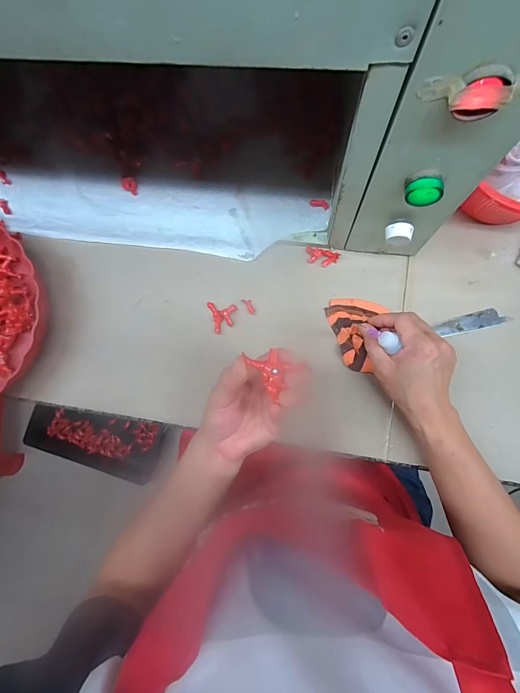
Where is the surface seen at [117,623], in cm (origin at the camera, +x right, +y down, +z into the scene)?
(-11.2, 21.7, 24.9)

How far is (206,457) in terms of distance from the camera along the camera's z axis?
0.296 meters

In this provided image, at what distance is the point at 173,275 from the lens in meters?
0.412

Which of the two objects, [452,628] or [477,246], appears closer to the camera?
[452,628]

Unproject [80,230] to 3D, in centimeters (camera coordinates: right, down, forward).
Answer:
(-23.9, -15.4, 42.3)

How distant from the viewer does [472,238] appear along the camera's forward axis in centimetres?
38.6

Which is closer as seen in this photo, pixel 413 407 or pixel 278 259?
pixel 413 407

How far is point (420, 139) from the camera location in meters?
0.219

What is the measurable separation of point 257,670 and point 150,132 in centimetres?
51.5

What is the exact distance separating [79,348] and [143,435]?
0.747 metres

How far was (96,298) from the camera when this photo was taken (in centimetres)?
41.7

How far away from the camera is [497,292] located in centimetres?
38.1

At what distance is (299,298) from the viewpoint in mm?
400

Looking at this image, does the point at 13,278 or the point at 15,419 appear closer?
the point at 13,278

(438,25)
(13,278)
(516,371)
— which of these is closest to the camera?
(438,25)

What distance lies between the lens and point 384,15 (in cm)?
15.3

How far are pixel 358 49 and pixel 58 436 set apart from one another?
1.283 m

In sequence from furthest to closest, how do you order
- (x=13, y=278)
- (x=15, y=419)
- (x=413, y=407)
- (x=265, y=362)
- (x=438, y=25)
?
(x=15, y=419), (x=13, y=278), (x=413, y=407), (x=265, y=362), (x=438, y=25)

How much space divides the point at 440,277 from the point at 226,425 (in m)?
0.311

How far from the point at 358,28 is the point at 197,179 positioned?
284 millimetres

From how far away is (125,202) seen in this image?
0.411 m

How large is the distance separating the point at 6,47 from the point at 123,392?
12.64 inches

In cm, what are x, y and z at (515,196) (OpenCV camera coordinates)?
(26.5, -15.6, 33.0)
